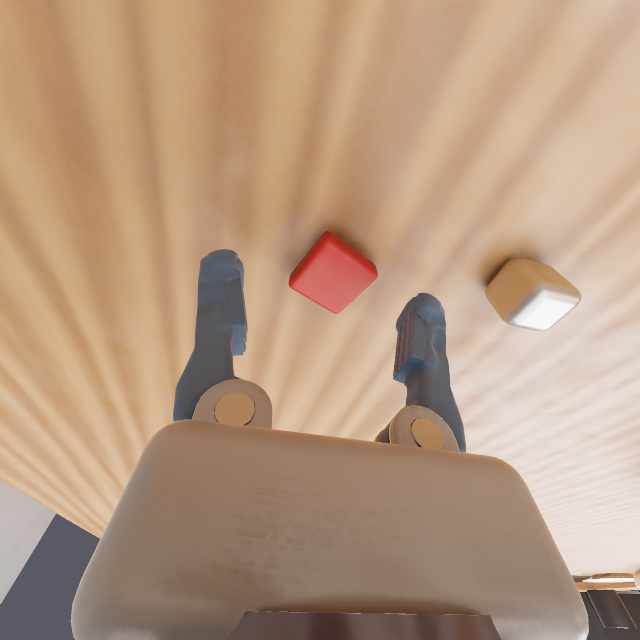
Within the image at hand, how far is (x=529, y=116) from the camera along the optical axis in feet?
0.320

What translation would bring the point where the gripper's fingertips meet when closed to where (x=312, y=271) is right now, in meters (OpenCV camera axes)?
(-0.007, -0.010, 0.007)

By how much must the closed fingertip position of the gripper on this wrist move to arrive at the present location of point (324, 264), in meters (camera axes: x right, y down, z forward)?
(-0.001, -0.013, 0.004)

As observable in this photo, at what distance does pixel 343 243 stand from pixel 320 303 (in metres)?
0.034

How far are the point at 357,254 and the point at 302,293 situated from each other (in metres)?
0.034

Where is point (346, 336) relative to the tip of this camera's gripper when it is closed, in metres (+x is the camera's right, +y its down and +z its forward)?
(0.015, 0.024, 0.055)

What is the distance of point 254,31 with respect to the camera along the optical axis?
8.4 centimetres

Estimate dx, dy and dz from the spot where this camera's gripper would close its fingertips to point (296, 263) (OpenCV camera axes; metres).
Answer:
(-0.015, -0.016, 0.018)

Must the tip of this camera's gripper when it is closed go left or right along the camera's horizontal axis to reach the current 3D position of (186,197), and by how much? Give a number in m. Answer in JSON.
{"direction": "left", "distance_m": 0.062}

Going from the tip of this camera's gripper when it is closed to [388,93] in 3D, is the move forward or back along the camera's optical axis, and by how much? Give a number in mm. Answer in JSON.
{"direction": "back", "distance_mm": 29}

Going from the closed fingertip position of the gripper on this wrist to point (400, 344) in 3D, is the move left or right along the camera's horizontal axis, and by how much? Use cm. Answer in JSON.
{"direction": "right", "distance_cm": 3.1}

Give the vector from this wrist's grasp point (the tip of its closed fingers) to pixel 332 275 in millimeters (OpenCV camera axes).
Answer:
(3, -9, 8)

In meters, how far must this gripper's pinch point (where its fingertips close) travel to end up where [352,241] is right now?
0.030

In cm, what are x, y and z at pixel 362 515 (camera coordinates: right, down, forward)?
(0.7, 3.0, 4.1)

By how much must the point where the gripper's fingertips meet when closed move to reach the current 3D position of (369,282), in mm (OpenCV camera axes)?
(22, -6, 11)

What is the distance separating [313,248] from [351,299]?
0.110 ft

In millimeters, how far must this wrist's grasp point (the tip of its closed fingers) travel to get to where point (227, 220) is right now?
57

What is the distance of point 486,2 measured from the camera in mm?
80

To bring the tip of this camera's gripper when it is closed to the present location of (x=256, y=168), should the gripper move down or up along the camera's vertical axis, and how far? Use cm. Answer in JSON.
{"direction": "up", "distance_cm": 4.9}

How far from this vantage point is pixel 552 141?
10.3 cm
